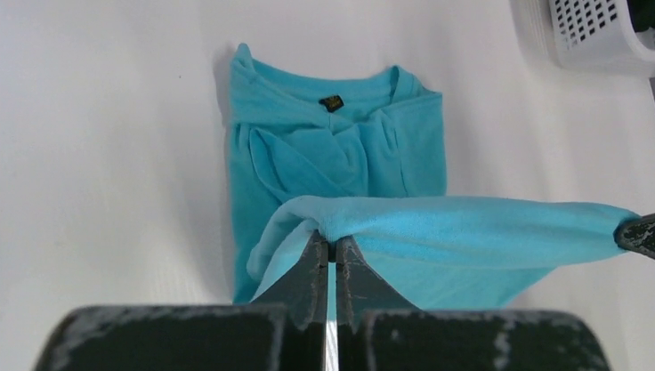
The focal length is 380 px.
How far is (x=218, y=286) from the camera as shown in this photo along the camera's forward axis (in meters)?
0.30

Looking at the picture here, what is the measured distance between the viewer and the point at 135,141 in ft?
0.98

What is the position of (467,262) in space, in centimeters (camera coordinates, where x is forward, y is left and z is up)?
(17.5, -6.5, -3.6)

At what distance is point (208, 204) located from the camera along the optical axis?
1.019 feet

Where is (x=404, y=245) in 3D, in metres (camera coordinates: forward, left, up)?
(0.153, -0.031, -0.024)

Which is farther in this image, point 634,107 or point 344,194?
point 634,107

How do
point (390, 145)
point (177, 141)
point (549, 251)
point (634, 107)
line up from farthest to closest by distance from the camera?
1. point (634, 107)
2. point (390, 145)
3. point (177, 141)
4. point (549, 251)

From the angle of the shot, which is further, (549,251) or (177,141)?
(177,141)

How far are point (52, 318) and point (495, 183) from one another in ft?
1.38

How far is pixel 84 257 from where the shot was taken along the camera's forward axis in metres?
0.28

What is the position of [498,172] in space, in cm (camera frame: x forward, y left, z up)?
(42.8, -19.4, 1.5)

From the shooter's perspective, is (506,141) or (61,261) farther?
(506,141)

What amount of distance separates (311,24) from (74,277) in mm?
290

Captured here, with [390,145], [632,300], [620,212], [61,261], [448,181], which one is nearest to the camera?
[620,212]

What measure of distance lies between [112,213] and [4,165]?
74 millimetres

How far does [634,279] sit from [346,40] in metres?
0.48

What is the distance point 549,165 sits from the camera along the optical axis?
45.9 cm

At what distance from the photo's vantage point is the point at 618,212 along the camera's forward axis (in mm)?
227

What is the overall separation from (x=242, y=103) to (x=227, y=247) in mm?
117

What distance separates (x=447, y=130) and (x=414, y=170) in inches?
3.02

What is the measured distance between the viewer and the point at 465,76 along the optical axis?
17.02 inches

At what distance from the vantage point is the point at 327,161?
1.107 ft

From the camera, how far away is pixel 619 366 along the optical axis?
45.1 centimetres
